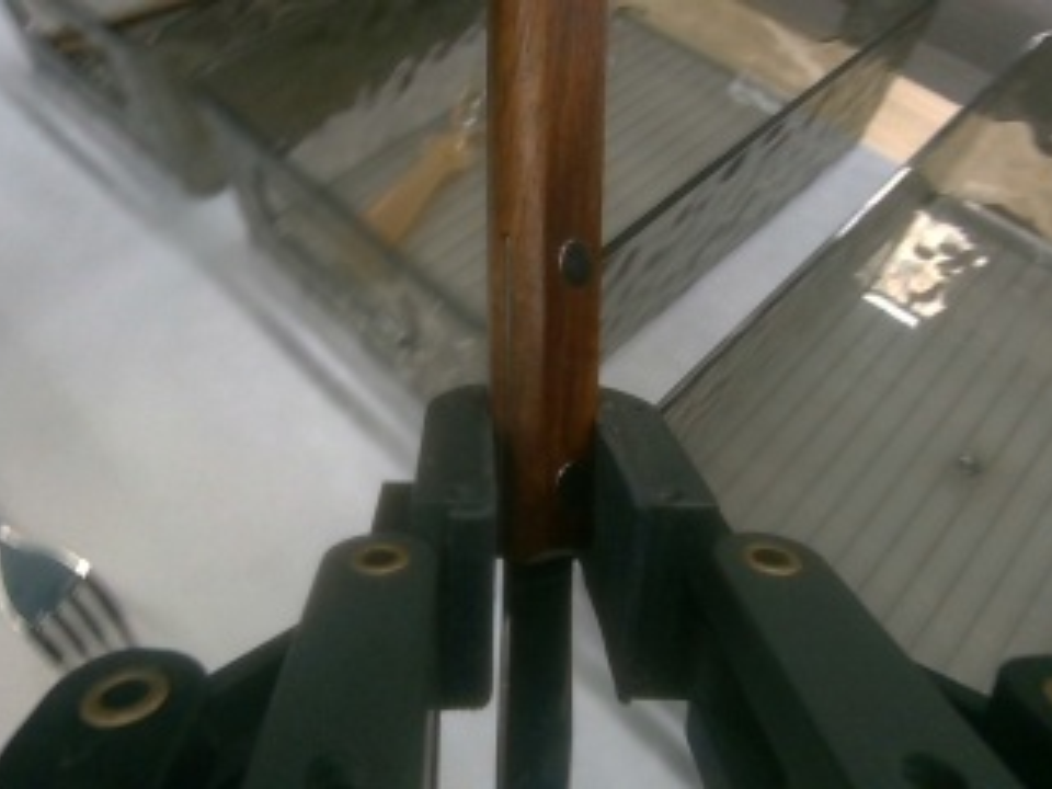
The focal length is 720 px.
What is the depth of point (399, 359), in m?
0.252
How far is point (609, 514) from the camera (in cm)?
8.0
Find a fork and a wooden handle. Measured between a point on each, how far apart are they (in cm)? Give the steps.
Fork: pixel (60, 606), depth ≈ 22.2 cm
Wooden handle: pixel (547, 34), depth ≈ 7.6 cm
Gap across the image ≈ 17.2 cm
Depth gap = 22.2 - 7.6 = 14.6 cm
Straight-line distance = √(gap across the image² + depth gap²) = √(17.2² + 14.6²) = 22.6 cm
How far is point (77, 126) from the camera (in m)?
0.338
